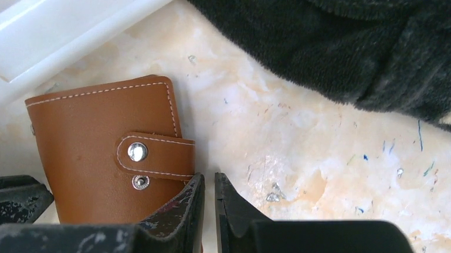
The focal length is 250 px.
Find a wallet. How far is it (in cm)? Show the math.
Pixel: (117, 153)
Edges: (44, 170), (181, 134)
Apparent size = sqrt((181 - 44)^2 + (170 - 134)^2) = 142 px
Real size: about 7.6 cm
Depth = focal length * real size / apparent size = 250 * 7.6 / 142 = 13.4 cm
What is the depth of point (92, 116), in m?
0.128
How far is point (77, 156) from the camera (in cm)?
12.9
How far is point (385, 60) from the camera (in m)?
0.094
